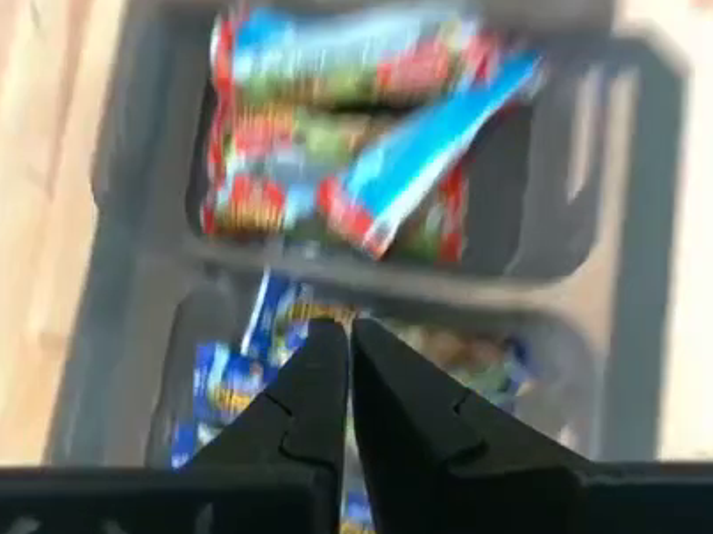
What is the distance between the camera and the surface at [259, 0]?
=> Approximately 31 centimeters
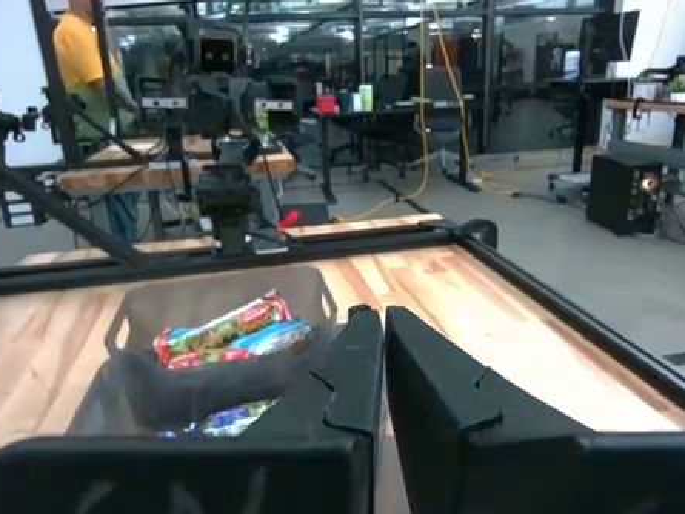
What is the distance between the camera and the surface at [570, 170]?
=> Approximately 494 centimeters
